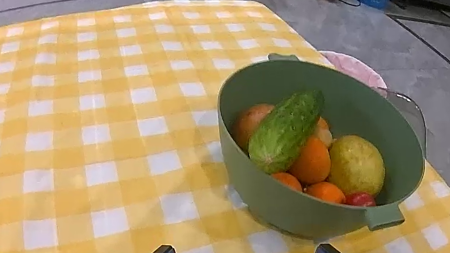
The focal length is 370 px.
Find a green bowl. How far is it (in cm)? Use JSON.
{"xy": [346, 218], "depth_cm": 25.8}
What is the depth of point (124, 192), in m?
0.314
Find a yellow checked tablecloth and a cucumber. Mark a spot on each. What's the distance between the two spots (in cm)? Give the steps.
Yellow checked tablecloth: at (49, 133), depth: about 34.2 cm
Cucumber: at (285, 131), depth: about 24.4 cm
Gap in the image plane: about 23.1 cm
Depth gap = 34.2 - 24.4 = 9.8 cm
Total distance = sqrt(gap in the image plane^2 + depth gap^2) = sqrt(23.1^2 + 9.8^2) = 25.1 cm
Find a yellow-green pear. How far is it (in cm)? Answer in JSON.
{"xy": [356, 165], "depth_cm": 31.5}
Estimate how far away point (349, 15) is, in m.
1.918
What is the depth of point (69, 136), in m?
0.344
